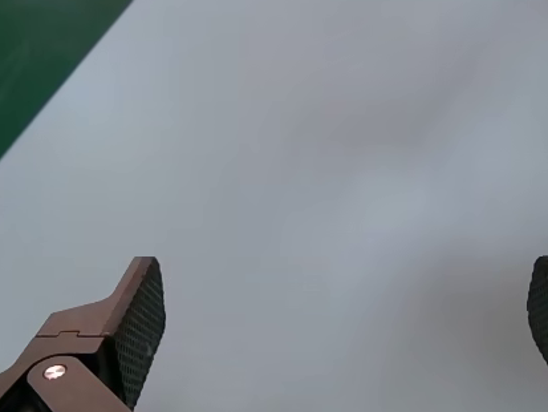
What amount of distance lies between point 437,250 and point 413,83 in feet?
0.701

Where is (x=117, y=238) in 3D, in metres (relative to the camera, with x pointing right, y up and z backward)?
(-0.138, -0.029, -0.517)

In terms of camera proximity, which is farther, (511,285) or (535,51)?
(535,51)

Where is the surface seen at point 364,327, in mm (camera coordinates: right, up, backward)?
(82, -110, -515)

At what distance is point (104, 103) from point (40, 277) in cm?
19.0

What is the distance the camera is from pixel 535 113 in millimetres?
683

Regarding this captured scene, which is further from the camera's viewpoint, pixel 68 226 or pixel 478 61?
pixel 478 61

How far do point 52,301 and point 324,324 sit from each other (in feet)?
0.758

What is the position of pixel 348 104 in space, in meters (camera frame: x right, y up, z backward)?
(0.082, 0.111, -0.641)

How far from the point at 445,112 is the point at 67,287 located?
44.4 cm

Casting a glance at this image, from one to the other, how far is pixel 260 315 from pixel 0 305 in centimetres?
21.2

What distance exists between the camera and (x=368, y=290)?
535 millimetres

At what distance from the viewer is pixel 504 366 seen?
52.0cm

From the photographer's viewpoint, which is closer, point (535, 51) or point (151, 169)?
point (151, 169)

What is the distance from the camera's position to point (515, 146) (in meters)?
0.654

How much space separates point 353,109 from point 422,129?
8.1cm

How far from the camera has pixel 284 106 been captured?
2.045 feet

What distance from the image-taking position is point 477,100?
678 mm

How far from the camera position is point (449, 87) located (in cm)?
68.0

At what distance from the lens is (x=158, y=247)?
0.519m

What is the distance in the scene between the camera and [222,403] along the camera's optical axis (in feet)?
1.502
